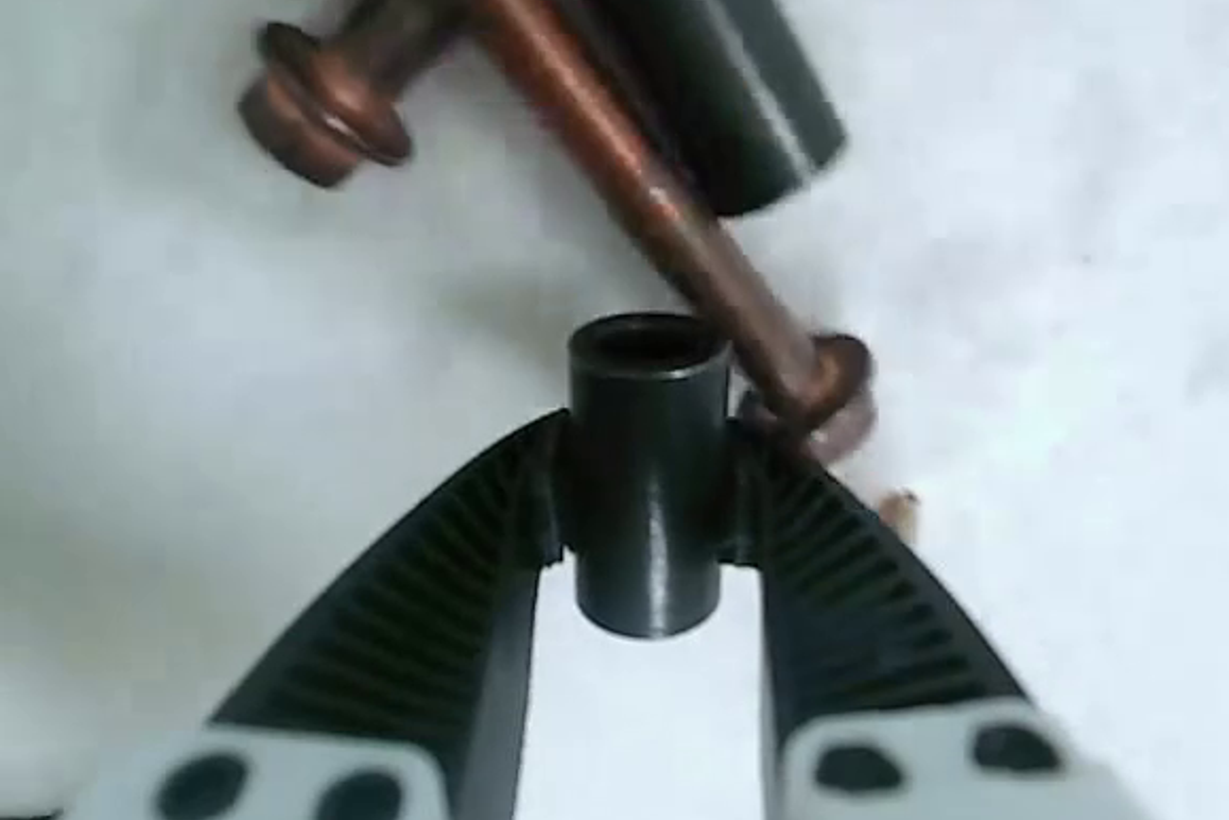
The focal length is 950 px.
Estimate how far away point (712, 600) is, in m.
0.125
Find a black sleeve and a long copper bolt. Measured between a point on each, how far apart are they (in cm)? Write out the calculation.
Black sleeve: pixel (648, 470), depth ≈ 11.5 cm
Long copper bolt: pixel (656, 213), depth ≈ 11.3 cm
Gap across the image ≈ 3.1 cm
Depth gap = 11.5 - 11.3 = 0.2 cm
Distance = sqrt(gap across the image^2 + depth gap^2) = sqrt(3.1^2 + 0.2^2) = 3.1 cm
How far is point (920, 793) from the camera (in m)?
0.074
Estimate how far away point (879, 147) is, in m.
0.123
